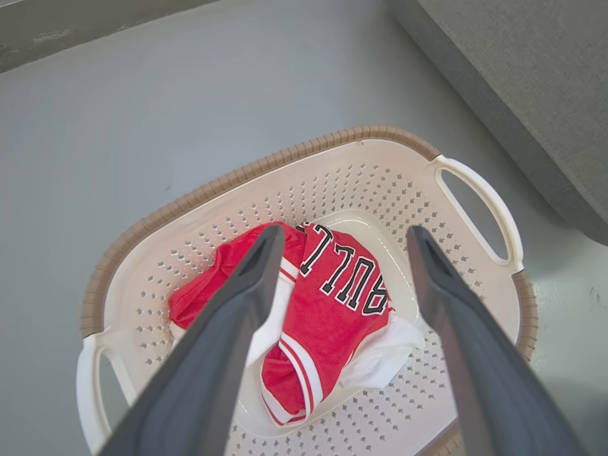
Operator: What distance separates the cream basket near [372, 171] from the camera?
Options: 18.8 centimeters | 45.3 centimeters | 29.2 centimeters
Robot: 29.2 centimeters
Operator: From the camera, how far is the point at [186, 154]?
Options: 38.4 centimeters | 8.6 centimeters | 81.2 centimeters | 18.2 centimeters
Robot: 38.4 centimeters
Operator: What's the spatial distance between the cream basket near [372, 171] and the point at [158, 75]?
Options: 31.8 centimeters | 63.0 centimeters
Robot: 31.8 centimeters
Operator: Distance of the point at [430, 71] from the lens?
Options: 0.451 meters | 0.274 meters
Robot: 0.451 meters
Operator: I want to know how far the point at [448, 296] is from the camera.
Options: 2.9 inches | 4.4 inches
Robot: 2.9 inches
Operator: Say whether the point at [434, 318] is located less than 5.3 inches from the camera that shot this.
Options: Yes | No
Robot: Yes
